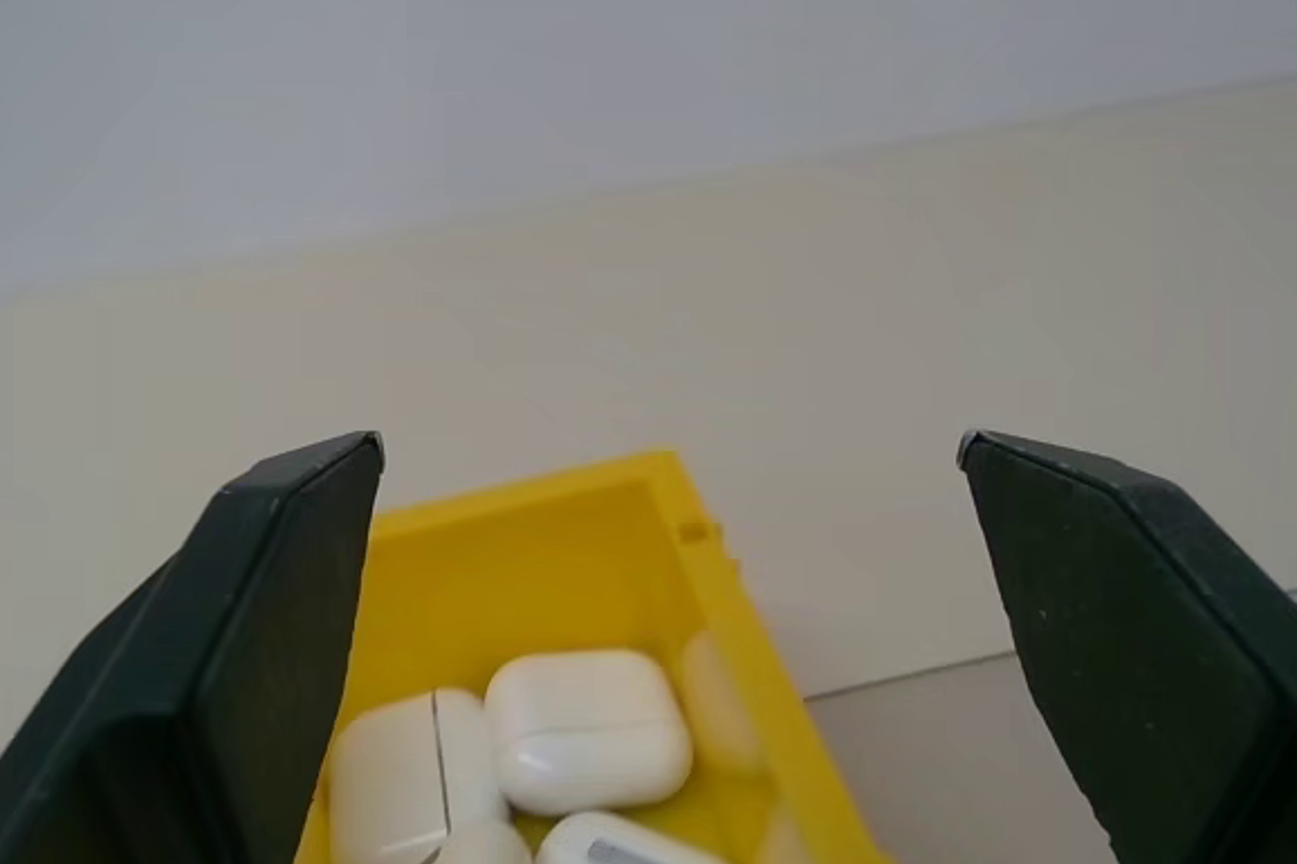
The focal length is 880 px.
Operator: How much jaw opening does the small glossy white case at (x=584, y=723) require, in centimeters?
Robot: 4.7
